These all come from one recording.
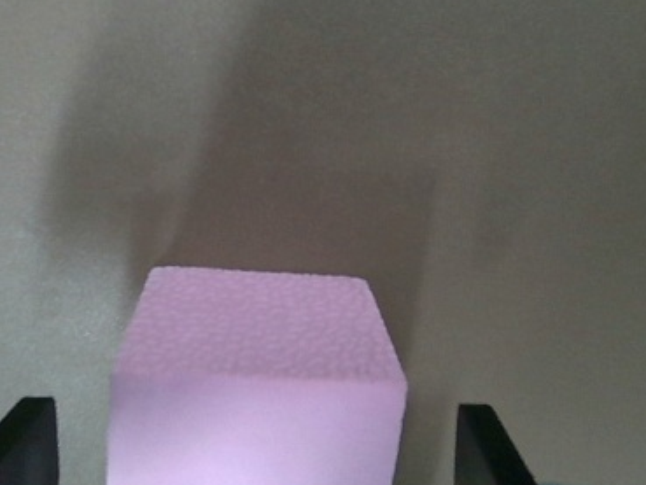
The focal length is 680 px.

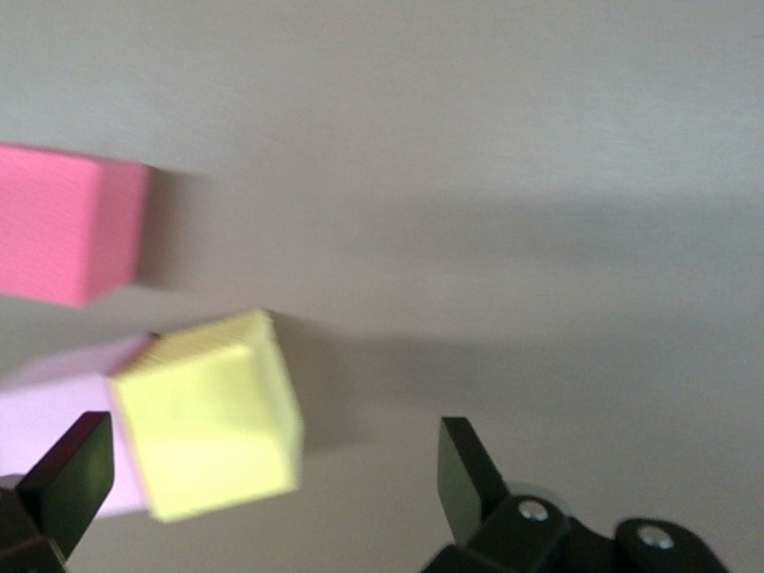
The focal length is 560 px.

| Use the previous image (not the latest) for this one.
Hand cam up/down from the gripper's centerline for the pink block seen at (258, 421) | up |
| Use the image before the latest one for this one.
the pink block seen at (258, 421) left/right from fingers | 0.2 centimetres right |
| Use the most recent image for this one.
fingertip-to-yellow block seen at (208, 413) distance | 7.0 centimetres |
